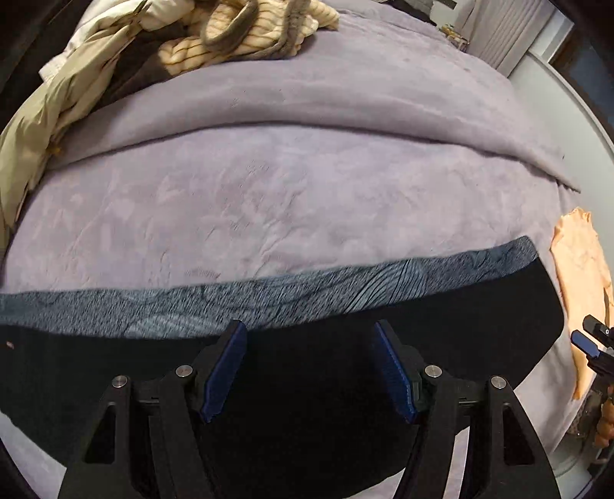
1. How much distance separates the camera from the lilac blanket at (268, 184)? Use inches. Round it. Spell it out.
eight inches
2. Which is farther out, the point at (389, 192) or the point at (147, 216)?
the point at (389, 192)
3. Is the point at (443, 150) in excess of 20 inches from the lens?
no
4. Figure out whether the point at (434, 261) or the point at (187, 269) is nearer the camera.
the point at (187, 269)
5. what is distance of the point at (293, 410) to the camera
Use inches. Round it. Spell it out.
five inches
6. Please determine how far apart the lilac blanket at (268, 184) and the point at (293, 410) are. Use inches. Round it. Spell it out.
seven inches
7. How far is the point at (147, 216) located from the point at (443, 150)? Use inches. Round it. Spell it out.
thirteen inches
